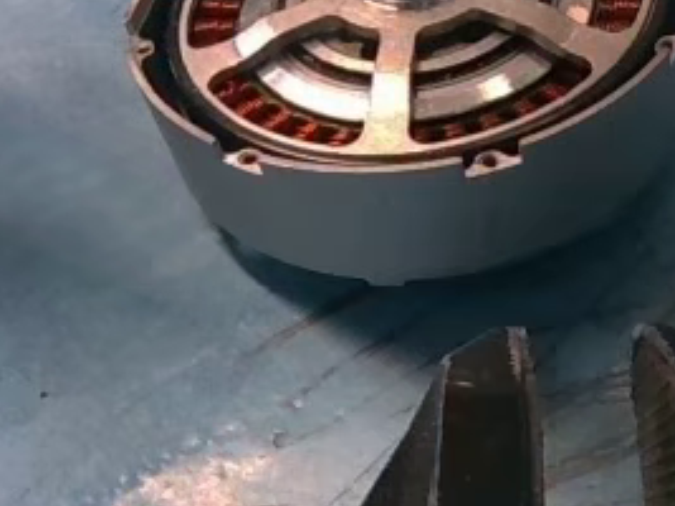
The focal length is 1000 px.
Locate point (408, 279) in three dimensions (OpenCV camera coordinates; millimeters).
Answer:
(11, 4, 151)

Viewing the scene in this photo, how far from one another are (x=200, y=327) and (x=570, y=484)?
2.52 inches

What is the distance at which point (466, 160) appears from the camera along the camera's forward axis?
137 millimetres

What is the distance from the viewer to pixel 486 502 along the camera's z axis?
0.231ft

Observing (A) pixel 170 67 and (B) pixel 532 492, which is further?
(A) pixel 170 67

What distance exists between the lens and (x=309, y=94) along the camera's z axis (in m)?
0.151

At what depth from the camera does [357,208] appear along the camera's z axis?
0.141 metres

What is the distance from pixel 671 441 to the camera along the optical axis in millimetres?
82

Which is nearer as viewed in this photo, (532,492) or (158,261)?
(532,492)

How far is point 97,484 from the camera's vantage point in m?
0.150

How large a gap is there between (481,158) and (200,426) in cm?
5.8

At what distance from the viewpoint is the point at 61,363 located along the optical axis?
6.49 inches

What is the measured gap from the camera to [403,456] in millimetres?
79

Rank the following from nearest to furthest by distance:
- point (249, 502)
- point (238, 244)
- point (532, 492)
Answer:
point (532, 492)
point (249, 502)
point (238, 244)

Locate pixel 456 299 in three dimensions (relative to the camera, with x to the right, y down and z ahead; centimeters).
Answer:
(1.9, 0.7, 15.7)

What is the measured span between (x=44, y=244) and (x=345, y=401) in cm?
6.6

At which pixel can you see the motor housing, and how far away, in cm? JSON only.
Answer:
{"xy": [400, 183], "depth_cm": 13.6}

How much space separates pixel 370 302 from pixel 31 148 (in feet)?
0.261
